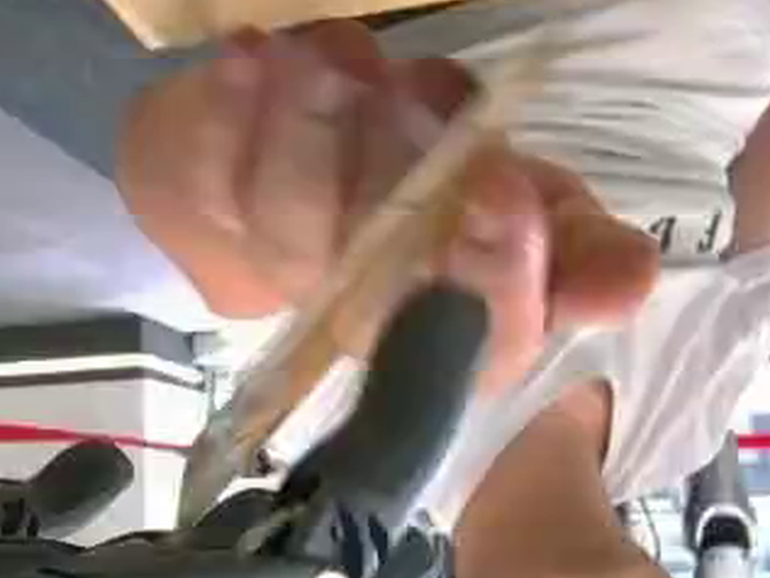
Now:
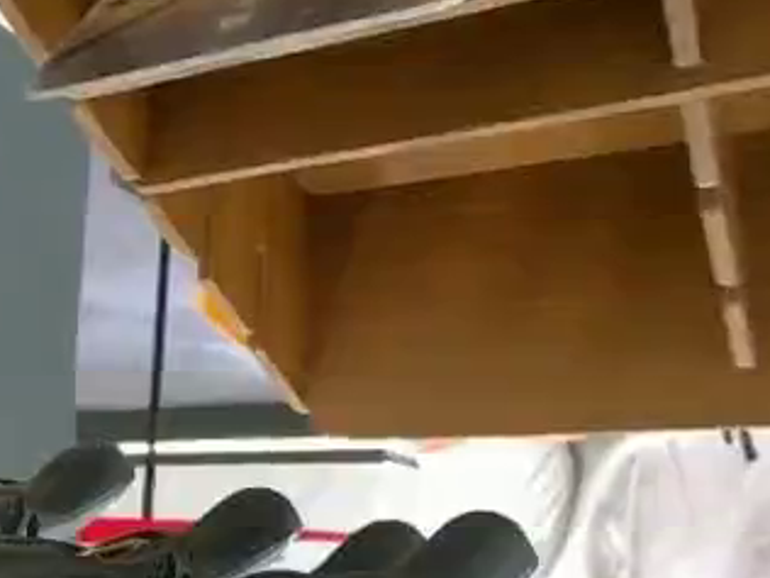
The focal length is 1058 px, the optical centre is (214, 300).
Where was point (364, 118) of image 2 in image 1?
out of view
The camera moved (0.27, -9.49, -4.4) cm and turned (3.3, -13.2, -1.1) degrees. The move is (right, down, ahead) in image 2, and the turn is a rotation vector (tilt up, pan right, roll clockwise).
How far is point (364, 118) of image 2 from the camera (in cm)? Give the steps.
Same point in image 1: out of view, so can't triangulate
Estimated depth ≈ 18.6 cm
